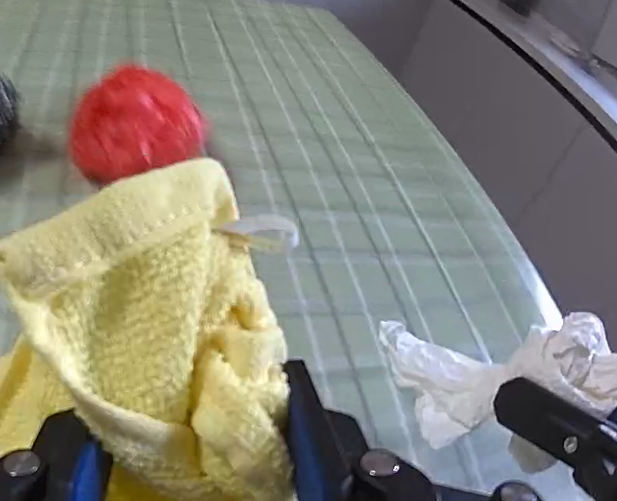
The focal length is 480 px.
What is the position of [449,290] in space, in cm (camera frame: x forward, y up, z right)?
(30.3, -2.6, 9.3)

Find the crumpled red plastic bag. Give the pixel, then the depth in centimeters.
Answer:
(133, 129), 23.8 centimeters

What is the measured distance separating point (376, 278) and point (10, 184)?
22.4 cm

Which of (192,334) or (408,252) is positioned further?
(408,252)

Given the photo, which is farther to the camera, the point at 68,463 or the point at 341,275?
the point at 341,275

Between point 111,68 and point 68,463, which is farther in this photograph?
point 111,68

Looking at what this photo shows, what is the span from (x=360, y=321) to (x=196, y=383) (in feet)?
0.55

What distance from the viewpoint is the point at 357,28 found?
1.81m

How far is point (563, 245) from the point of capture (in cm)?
133.7

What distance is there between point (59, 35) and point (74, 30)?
0.060 feet

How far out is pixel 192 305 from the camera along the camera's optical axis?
10.4cm

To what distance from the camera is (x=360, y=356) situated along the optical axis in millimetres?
244

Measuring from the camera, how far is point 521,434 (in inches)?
5.09

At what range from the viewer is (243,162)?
1.038 feet

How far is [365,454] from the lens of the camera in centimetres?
8.4

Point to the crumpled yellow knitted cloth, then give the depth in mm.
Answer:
[148,337], 97 mm

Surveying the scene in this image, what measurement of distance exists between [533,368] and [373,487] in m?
0.10

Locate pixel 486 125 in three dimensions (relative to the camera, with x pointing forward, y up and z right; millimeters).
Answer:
(1619, 441, 667)

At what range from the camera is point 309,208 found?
307mm
